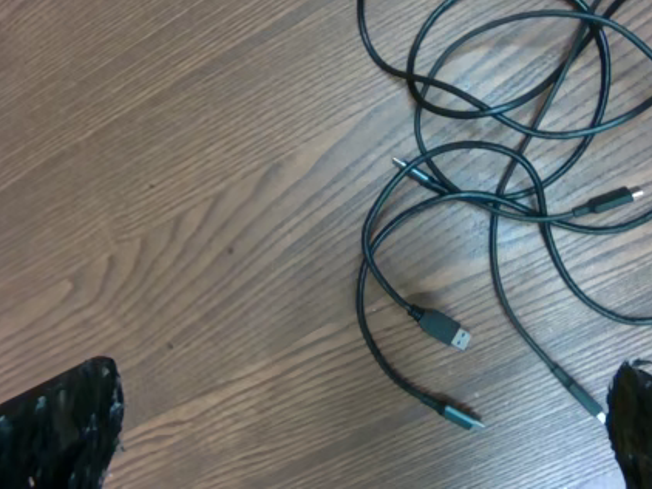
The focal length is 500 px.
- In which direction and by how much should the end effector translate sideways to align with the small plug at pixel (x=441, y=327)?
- Right by 0.045 meters
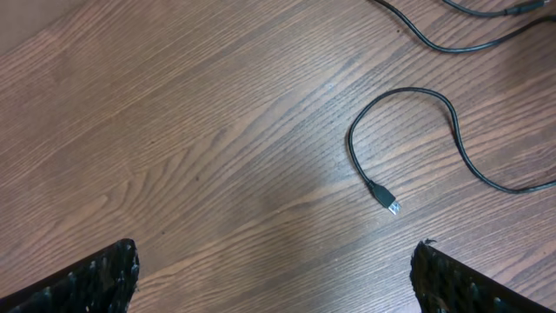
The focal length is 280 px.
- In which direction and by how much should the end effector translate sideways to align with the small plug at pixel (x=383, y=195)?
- Right by 0.121 meters
